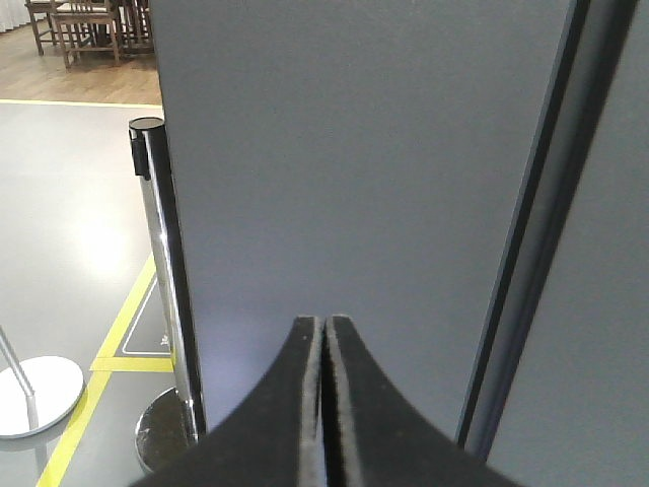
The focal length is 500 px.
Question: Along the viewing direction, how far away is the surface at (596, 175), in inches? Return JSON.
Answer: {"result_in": 20.2}

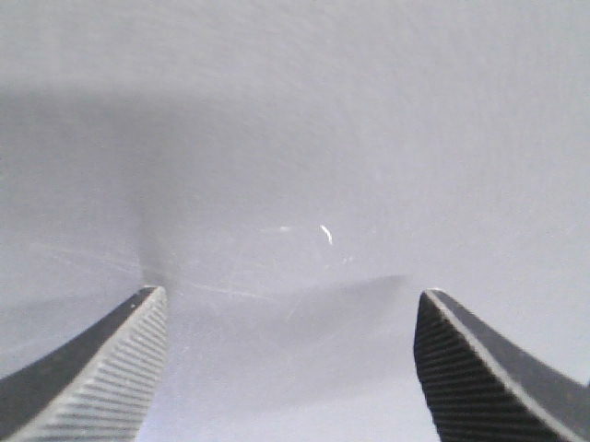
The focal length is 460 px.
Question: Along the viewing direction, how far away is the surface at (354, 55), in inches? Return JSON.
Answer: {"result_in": 4.0}

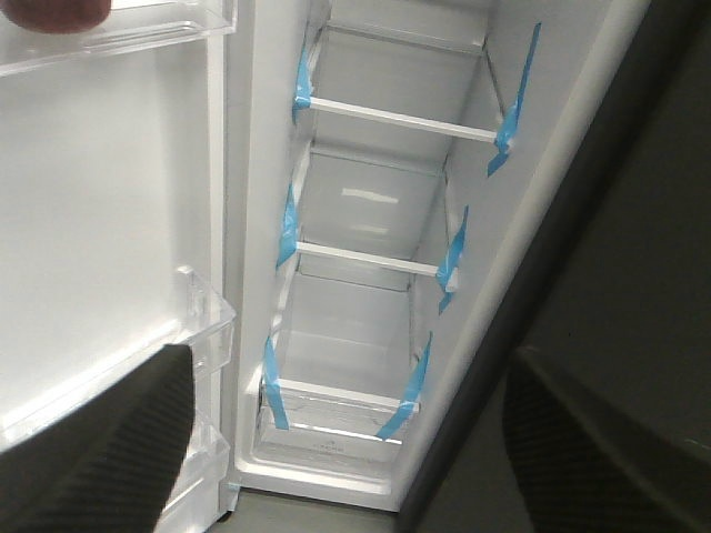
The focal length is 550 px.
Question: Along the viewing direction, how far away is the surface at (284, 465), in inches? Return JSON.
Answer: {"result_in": 45.2}

